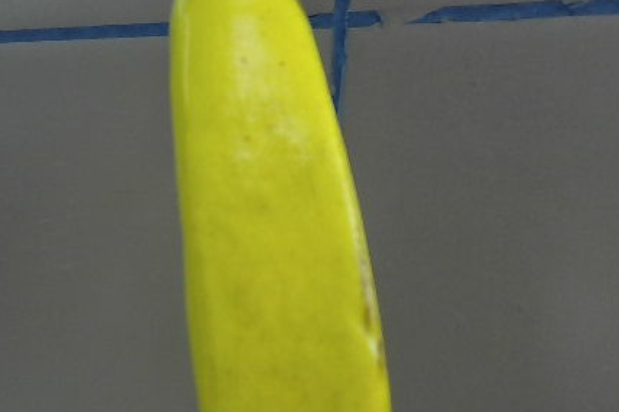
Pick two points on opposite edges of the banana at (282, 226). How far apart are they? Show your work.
Real size ≈ 3.4 cm
Endpoints: (184, 239), (361, 216)
Size in the image = √((361 - 184)² + (239 - 216)²) = 178 px
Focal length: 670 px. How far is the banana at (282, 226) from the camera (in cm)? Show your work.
Depth = focal length · real size / size in the image = 670 · 3.4 / 178 = 12.8 cm
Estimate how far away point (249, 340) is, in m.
0.120
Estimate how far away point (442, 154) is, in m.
0.385
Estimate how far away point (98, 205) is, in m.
0.466
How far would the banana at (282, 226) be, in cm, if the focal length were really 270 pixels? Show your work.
Depth = focal length · real size / size in the image = 270 · 3.4 / 178 = 5.2 cm
